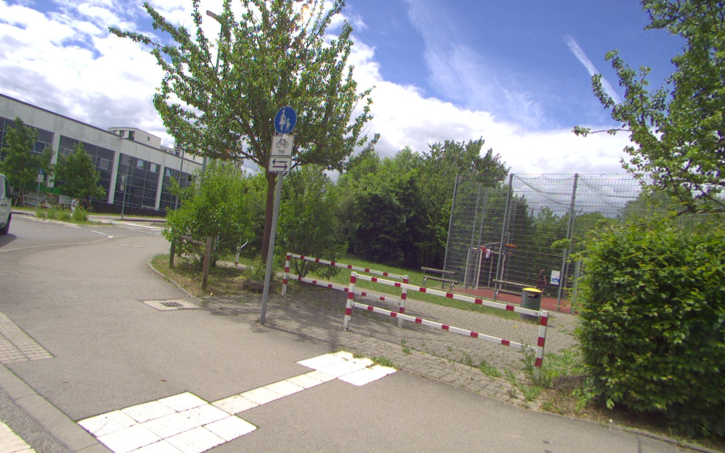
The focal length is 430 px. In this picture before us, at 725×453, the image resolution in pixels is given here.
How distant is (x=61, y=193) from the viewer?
1635 inches

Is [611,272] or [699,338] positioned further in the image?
[611,272]

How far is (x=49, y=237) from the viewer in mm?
15556

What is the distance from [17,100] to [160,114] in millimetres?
46815

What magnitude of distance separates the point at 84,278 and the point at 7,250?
447 cm

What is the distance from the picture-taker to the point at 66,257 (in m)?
9.96

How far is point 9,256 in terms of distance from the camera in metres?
9.06

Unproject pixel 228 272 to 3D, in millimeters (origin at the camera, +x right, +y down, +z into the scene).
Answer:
(-3444, 1133, 10842)

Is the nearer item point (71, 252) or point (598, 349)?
point (598, 349)

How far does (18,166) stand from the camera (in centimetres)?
3650

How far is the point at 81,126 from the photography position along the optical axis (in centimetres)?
4915

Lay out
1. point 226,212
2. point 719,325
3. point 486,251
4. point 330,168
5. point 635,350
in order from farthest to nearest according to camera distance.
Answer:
1. point 486,251
2. point 226,212
3. point 330,168
4. point 635,350
5. point 719,325

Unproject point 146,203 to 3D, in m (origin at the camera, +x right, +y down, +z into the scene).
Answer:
(-30.32, -3.13, 59.81)

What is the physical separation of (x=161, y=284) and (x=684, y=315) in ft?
26.8

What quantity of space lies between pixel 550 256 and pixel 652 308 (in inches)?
1011

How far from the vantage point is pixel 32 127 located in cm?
4404

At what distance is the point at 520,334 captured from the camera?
8.96 m

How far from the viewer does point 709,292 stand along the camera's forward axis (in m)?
3.89

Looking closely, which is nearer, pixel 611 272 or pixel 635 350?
pixel 635 350

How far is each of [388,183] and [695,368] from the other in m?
26.7

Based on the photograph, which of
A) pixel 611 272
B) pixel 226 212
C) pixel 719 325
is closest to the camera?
pixel 719 325

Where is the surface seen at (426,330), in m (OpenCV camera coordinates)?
(1.17, 1.83, 7.71)

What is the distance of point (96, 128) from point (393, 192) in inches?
1607
